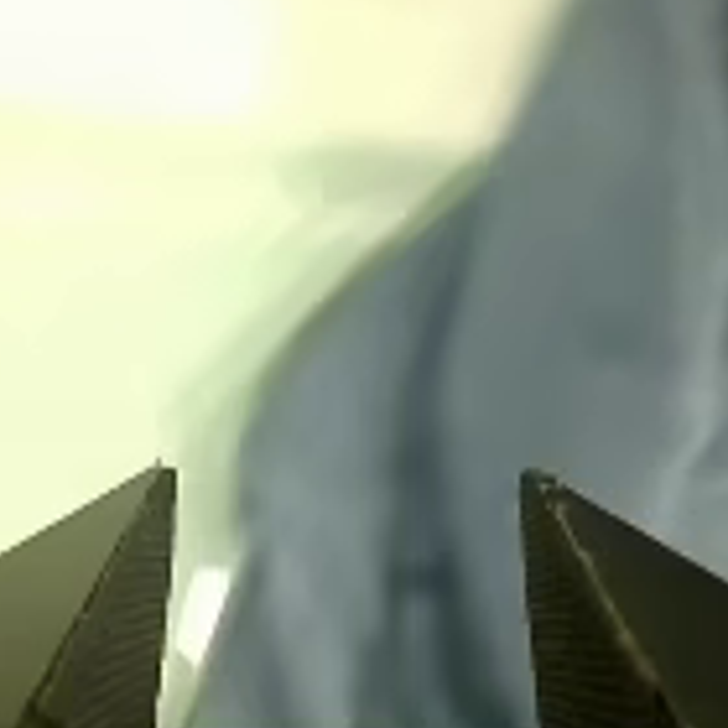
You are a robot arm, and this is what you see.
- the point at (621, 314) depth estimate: 318 mm.
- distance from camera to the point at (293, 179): 263 mm.
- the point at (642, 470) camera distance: 340 mm.
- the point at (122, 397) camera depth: 262 mm.
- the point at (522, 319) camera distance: 304 mm.
